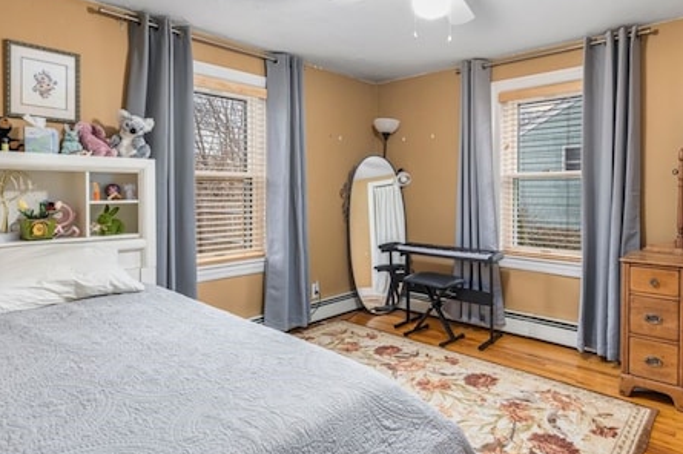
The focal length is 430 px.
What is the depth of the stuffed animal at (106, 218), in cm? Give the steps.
Opposite edges: (92, 224), (124, 224)
Physical span ≈ 19.5 cm
Apparent span = 124 - 92 = 32 px
Depth = focal length · physical span / apparent span = 430 · 19.5 / 32 = 262.0 cm
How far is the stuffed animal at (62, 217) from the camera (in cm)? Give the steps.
Opposite edges: (60, 201), (60, 237)
Physical span ≈ 20.6 cm
Apparent span = 237 - 201 = 36 px
Depth = focal length · physical span / apparent span = 430 · 20.6 / 36 = 246.1 cm
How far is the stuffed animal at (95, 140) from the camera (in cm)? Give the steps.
Opposite edges: (75, 125), (116, 155)
Physical span ≈ 29.7 cm
Apparent span = √((116 - 75)² + (155 - 125)²) = 51 px
Depth = focal length · physical span / apparent span = 430 · 29.7 / 51 = 250.4 cm
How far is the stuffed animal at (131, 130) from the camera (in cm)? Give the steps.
Opposite edges: (125, 109), (125, 157)
Physical span ≈ 29.2 cm
Apparent span = 157 - 109 = 48 px
Depth = focal length · physical span / apparent span = 430 · 29.2 / 48 = 261.6 cm
